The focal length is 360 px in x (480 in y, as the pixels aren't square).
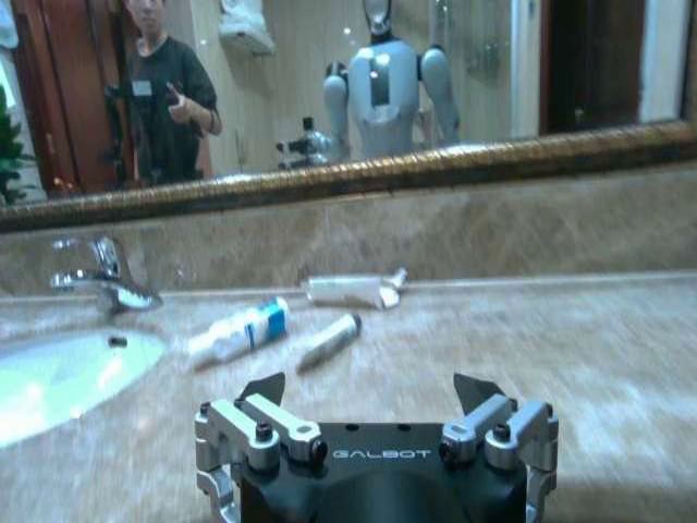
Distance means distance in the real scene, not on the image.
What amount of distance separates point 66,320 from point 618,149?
1032 millimetres

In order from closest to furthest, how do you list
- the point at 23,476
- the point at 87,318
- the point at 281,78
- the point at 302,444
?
the point at 302,444, the point at 23,476, the point at 87,318, the point at 281,78

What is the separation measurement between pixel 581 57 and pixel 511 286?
111.6 centimetres

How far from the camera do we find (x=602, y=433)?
30.3cm

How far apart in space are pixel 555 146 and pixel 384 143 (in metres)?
0.868

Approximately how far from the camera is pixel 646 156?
536 mm

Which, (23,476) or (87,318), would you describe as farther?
(87,318)

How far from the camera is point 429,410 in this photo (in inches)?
13.89

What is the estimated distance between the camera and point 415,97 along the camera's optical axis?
134.5 cm

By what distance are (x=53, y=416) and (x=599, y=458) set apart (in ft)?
1.883

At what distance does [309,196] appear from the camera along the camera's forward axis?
2.206 feet

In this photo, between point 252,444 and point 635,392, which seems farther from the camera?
point 635,392

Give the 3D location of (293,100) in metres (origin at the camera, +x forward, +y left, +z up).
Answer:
(2.740, 0.437, 0.969)

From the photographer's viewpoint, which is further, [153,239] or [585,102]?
[585,102]

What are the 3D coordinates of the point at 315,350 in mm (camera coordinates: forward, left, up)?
(443, 44, -77)

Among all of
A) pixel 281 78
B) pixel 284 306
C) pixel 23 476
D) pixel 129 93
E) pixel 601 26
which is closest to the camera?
pixel 23 476

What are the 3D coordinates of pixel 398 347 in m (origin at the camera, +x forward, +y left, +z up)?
(0.470, -0.063, -0.078)

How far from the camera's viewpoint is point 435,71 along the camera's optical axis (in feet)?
4.280

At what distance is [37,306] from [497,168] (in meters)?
1.018

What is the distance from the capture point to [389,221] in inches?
25.53

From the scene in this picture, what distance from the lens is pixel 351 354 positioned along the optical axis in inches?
18.27

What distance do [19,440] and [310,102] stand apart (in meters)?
2.575

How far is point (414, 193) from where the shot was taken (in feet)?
2.068
